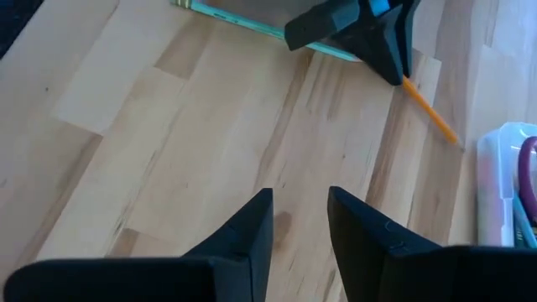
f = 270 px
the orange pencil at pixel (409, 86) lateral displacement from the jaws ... right by 12.3 cm
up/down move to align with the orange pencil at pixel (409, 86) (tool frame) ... up by 2.2 cm
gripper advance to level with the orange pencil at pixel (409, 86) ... 17.7 cm
